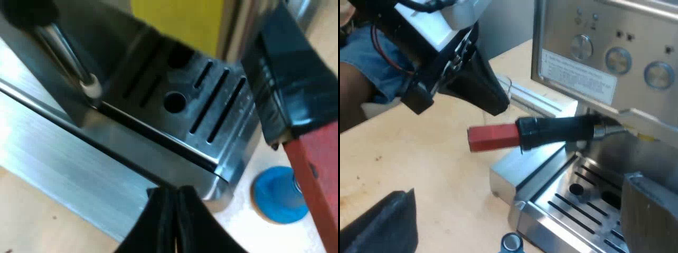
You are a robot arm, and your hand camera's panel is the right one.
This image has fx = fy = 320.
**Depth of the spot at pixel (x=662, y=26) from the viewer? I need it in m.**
0.203m

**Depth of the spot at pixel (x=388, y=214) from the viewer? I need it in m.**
0.085m

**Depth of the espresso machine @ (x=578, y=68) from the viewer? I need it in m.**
0.261m

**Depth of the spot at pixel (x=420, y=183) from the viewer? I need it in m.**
0.496m

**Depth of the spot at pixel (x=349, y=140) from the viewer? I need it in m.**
0.564m

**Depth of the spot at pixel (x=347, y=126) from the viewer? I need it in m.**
0.903m

